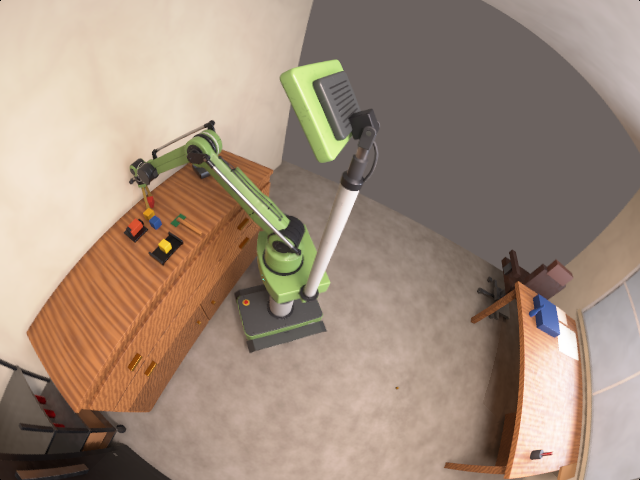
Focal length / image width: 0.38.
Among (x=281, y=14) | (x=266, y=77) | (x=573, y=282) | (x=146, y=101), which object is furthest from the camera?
(x=573, y=282)

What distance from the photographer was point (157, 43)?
28.07 inches

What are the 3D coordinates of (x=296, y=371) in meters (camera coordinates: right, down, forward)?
(-0.177, 0.992, 1.625)

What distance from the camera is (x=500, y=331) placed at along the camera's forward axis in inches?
86.82

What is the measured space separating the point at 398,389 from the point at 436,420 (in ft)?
1.674

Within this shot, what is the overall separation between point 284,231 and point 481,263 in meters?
3.099

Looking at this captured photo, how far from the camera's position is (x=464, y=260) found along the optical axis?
279.9 cm

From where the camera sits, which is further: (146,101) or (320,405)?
(320,405)

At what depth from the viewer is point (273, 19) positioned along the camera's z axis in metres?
1.321

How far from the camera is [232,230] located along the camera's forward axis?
142.6 centimetres

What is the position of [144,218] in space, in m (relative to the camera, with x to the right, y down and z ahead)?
(-1.010, -0.124, 1.125)

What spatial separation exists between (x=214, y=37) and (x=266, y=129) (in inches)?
51.09

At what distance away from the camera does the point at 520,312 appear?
4.892 ft

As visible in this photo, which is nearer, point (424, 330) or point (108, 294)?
point (108, 294)

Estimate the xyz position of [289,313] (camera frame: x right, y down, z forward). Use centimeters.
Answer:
(-21.8, 52.6, 165.8)

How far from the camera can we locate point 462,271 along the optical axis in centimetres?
266.5

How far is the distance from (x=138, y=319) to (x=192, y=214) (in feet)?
2.125

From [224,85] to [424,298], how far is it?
262.6 cm

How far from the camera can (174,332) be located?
1.176 m

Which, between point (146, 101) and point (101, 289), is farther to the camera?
point (146, 101)

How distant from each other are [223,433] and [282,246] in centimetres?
144.1

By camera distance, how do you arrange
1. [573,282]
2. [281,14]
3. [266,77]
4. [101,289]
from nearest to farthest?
[101,289] < [281,14] < [266,77] < [573,282]

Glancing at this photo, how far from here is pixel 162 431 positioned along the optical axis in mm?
1059
